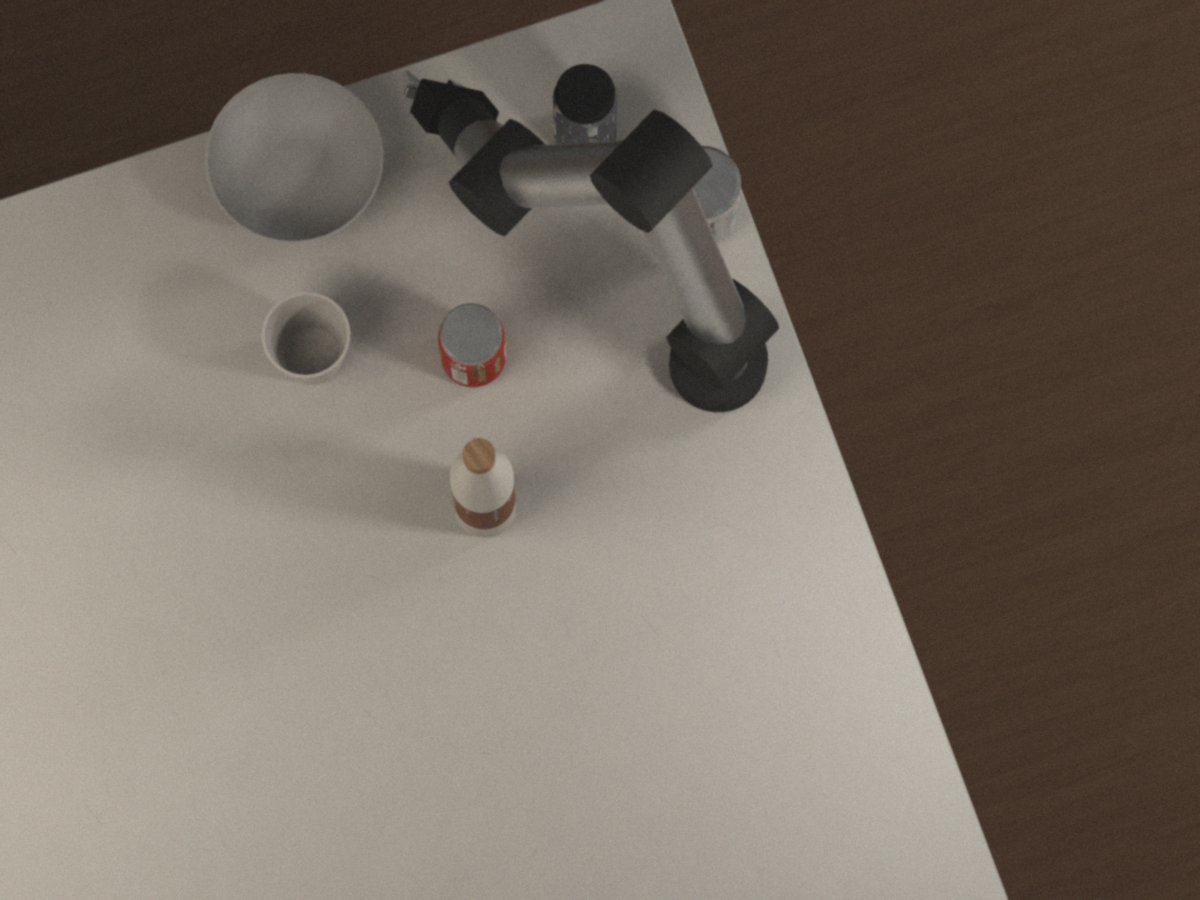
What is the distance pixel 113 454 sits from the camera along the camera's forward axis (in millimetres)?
3557

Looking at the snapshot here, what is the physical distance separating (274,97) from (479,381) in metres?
0.357

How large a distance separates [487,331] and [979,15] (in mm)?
1245

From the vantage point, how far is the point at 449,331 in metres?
3.489

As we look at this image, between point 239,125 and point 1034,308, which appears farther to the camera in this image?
point 1034,308

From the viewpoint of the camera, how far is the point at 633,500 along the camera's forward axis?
354.9 cm

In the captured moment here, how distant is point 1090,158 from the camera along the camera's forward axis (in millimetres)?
4464

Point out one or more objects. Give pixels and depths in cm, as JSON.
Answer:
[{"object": "bowl", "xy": [294, 158], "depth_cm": 362.3}, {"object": "jar", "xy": [584, 106], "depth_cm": 349.7}]

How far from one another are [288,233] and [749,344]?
48.8cm

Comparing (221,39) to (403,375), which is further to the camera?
(221,39)

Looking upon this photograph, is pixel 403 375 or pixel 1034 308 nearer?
pixel 403 375

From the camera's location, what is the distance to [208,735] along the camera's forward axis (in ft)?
11.463

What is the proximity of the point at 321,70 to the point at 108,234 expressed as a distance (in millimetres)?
925

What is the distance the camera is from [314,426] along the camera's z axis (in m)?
3.564

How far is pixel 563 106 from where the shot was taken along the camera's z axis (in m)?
3.497

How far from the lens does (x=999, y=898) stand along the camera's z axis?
3462 millimetres

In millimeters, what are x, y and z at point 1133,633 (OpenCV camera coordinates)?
(636, 219, 4329)

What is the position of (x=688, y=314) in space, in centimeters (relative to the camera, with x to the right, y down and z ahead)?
(8.2, -12.6, 337.5)
